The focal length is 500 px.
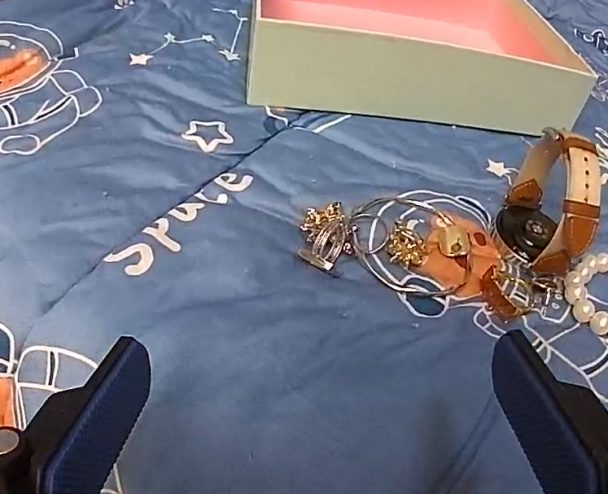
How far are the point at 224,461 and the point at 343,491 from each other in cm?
3.5

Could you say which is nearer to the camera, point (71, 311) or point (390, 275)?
point (71, 311)

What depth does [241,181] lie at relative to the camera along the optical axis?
209 millimetres

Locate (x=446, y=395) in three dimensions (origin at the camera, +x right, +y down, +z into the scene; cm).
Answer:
(4.5, 4.9, 15.2)

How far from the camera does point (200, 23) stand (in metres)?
0.29

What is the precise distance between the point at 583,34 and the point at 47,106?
48.3 cm

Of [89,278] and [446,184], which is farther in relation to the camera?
[446,184]

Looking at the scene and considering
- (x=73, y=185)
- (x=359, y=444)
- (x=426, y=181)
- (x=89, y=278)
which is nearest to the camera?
(x=359, y=444)

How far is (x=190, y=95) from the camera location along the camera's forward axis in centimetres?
24.3

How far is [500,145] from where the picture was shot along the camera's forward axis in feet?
0.86

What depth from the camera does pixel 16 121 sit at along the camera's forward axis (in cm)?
19.6

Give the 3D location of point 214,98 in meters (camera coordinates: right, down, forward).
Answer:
(-0.046, -0.075, 0.244)

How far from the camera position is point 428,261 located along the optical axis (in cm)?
19.7

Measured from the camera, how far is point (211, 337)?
0.506 ft

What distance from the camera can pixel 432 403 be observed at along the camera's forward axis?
150 millimetres

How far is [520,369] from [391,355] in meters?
0.07

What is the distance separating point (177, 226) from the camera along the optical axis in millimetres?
184

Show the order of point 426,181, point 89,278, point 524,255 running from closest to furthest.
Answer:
1. point 89,278
2. point 524,255
3. point 426,181

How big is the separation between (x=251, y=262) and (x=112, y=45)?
6.56 inches

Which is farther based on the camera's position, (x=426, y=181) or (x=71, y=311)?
(x=426, y=181)

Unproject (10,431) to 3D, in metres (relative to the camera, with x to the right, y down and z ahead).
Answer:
(-0.050, 0.033, 0.071)

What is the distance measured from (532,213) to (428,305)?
0.09m

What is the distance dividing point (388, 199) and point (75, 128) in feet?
0.47
